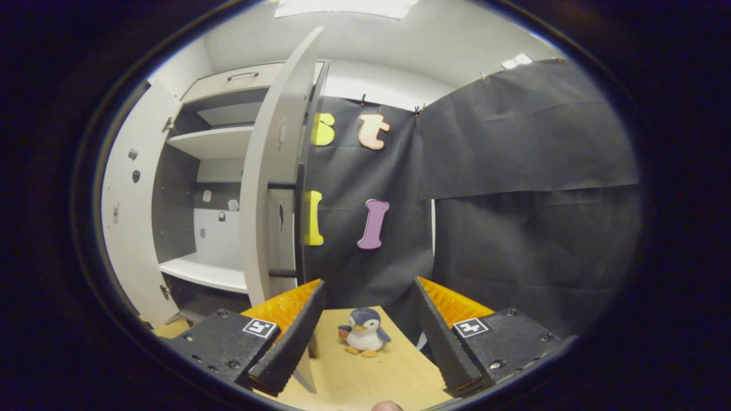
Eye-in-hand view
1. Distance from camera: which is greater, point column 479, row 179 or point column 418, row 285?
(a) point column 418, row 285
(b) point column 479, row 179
b
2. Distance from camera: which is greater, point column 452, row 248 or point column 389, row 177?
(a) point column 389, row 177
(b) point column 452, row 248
a
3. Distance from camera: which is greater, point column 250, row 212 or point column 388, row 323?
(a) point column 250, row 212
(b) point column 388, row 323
b
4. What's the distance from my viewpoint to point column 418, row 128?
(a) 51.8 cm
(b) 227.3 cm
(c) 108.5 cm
c
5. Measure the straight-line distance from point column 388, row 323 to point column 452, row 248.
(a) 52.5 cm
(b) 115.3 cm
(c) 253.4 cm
a
